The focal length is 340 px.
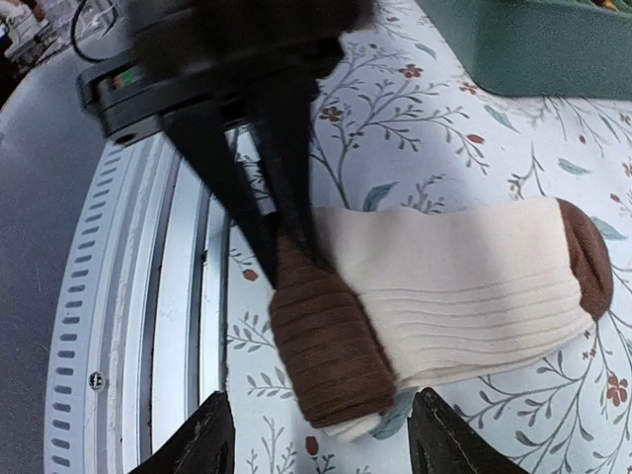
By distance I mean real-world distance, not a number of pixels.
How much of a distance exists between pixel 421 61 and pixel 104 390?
1.022 ft

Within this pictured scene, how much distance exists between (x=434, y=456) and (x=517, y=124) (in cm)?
20.3

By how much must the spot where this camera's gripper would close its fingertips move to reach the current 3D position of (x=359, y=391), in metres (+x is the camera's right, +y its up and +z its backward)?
(0.013, 0.001, -0.008)

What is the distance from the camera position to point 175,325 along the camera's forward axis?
160 millimetres

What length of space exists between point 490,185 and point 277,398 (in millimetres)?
155

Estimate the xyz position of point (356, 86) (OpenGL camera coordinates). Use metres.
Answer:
(0.029, 0.108, -0.229)

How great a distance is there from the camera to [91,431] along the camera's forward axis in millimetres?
133

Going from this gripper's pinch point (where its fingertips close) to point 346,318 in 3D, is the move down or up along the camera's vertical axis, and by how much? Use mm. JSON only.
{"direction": "up", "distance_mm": 22}

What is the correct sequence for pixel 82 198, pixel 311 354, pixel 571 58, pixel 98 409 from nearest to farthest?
pixel 311 354, pixel 98 409, pixel 571 58, pixel 82 198

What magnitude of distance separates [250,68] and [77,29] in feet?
2.635

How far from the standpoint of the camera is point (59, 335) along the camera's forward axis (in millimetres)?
165

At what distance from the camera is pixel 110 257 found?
0.615ft

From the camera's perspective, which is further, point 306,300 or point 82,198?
point 82,198

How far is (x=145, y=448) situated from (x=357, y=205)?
0.169m

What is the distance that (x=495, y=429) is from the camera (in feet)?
0.366

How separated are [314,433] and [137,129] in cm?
13.6

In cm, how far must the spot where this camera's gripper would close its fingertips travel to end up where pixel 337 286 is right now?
4.8

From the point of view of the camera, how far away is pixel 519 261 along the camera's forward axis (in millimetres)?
135

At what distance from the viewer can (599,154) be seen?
16.6 centimetres

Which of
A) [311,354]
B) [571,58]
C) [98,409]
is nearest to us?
[311,354]

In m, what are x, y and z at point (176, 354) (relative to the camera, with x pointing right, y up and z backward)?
(-0.071, -0.060, -0.152)

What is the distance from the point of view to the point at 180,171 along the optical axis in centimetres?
21.5

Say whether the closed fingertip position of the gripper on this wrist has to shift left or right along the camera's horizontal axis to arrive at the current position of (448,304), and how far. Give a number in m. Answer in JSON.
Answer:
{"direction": "right", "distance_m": 0.055}

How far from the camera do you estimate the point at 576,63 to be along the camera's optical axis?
0.535ft

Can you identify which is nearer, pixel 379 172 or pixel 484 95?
pixel 379 172

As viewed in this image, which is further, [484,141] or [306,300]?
[484,141]

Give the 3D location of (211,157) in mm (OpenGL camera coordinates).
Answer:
(-35, 25, -105)
